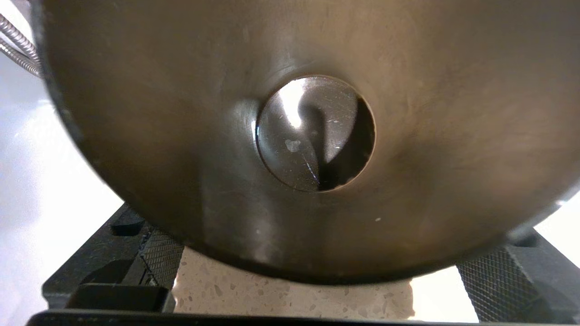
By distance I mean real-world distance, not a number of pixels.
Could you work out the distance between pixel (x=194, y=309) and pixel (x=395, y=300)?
About 9.8 cm.
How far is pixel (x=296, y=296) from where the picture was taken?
About 14.2 cm.
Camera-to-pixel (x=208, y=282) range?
About 14.5 cm.
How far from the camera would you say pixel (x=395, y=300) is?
About 13.9 cm.
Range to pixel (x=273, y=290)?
About 14.3 cm.
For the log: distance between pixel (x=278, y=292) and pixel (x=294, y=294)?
About 0.8 cm.
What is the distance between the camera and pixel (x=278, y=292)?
About 14.2 cm.
